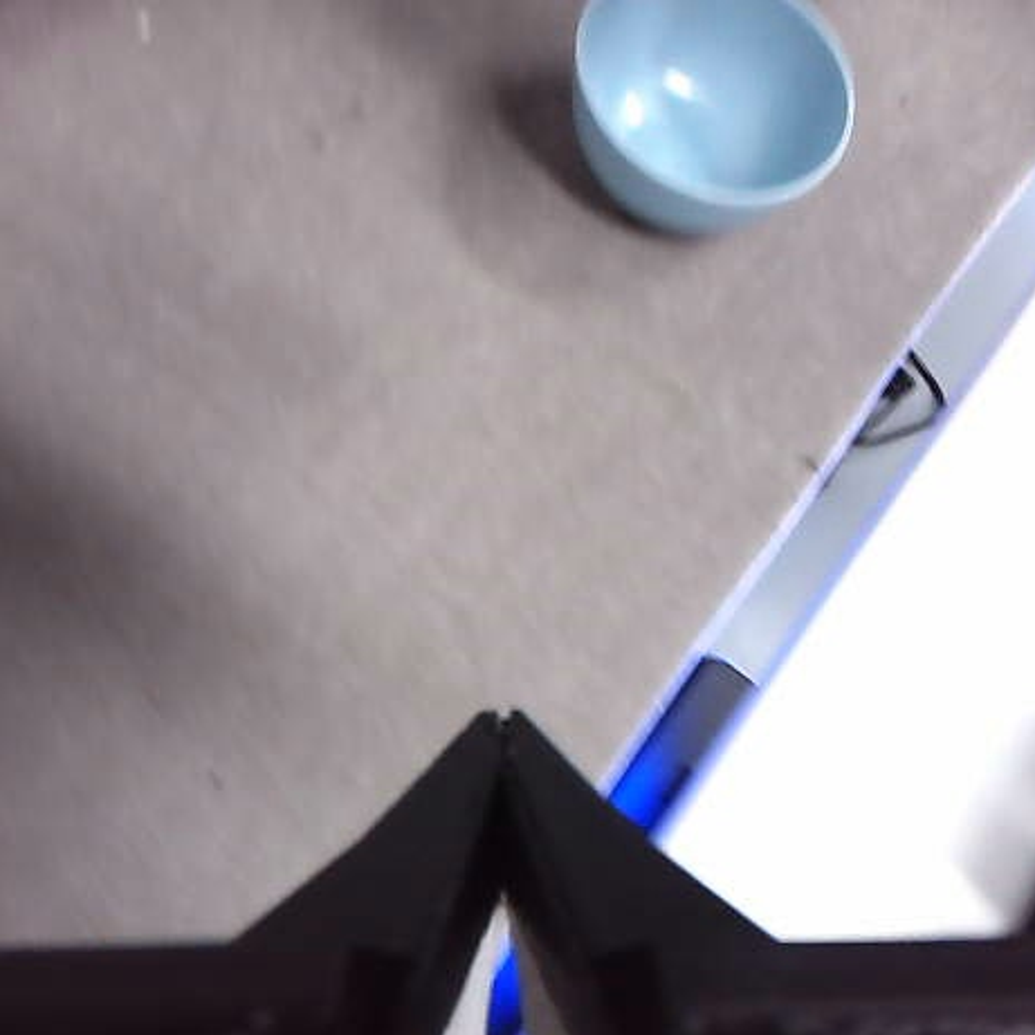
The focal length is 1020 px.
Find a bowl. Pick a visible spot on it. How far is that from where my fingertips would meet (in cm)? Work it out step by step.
Where the fingertips would meet: pixel (507, 785), depth ≈ 12.3 cm
Bowl: pixel (712, 102), depth ≈ 47.7 cm
Ahead = object depth − fingertip depth = 47.7 − 12.3 = 35.4 cm
Right of the fingertips ≈ 9.8 cm
Down from the fingertips ≈ -23.4 cm
Straight-line distance = √(ahead² + right² + down²) = √(35.4² + 9.8² + (-23.4)²) = 43.6 cm
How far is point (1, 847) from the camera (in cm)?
33.6
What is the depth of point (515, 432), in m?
0.417
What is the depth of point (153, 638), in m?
0.365
